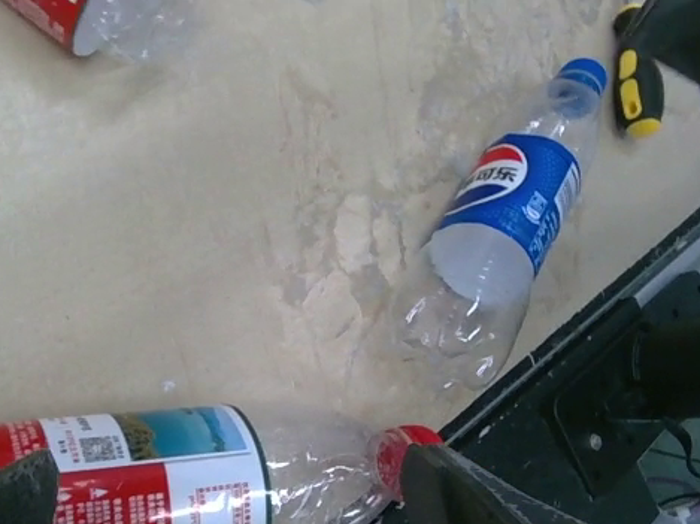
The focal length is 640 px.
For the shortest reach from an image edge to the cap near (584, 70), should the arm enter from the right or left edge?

right

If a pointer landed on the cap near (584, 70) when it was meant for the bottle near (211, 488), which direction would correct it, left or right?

left

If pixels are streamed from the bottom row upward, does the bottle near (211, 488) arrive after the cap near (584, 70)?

no

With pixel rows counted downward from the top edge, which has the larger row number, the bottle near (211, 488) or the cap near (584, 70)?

the bottle

